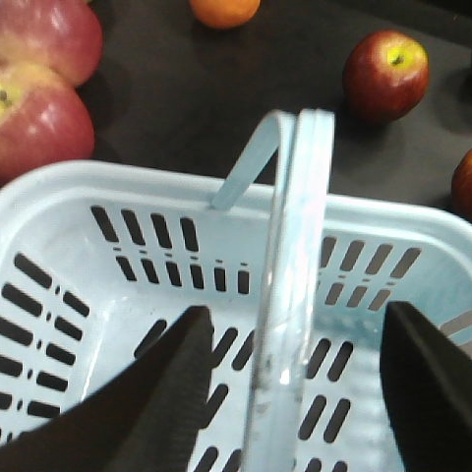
(1) Dragging the apple to the left in the image: away from the centre or toward the centre?
Solution: toward the centre
(2) Drag the basket at (108,248) horizontally toward the nearest side edge of the frame. Which of its sides is at the back, right or left?
Solution: right
(3) To come at the apple from its side facing away from the gripper, should you approach it from its right or left, in the camera's view?
Solution: right
